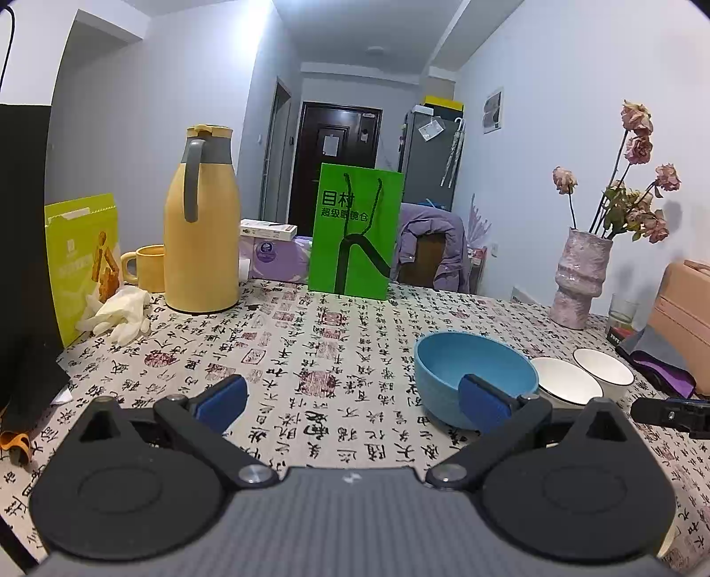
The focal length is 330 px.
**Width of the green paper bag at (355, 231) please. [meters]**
Just about 0.174 meters.

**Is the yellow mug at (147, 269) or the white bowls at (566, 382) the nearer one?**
The white bowls is nearer the lens.

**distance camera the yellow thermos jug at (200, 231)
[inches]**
The depth is 19.0 inches.

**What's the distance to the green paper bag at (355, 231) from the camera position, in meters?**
I'd say 0.681 meters.

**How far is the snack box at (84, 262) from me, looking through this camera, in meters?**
I'd estimate 0.384 meters.

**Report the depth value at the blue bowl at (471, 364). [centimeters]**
I'd say 41.4 centimeters.

